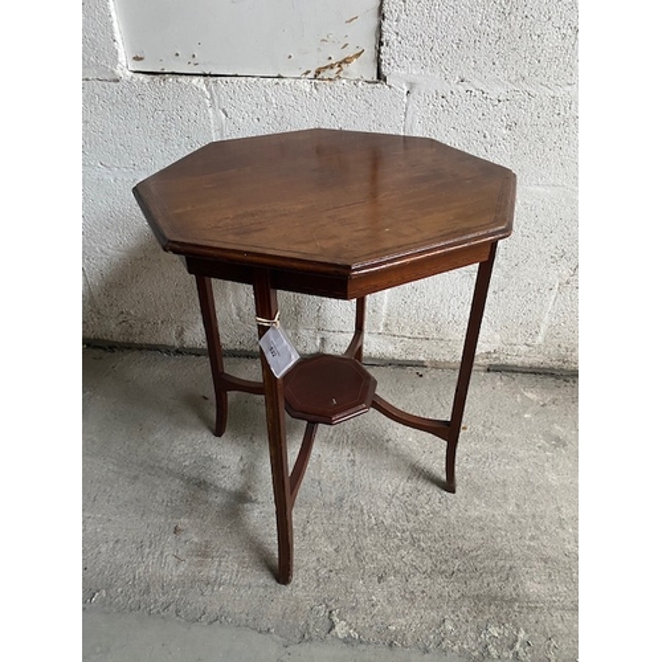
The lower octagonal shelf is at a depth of 6.0 ft.
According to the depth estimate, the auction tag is 4.3 ft from the camera.
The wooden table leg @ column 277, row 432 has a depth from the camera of 4.7 ft.
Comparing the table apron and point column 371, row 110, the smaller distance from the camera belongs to the table apron.
